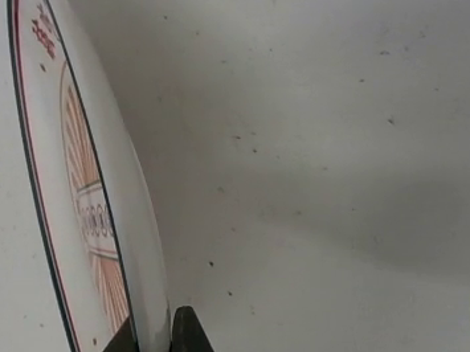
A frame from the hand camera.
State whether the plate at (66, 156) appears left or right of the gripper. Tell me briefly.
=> From the hand's current position, the plate at (66, 156) is to the left.
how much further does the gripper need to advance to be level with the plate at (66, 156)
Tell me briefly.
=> To be level with the plate at (66, 156), the gripper must still advance 2.9 inches.
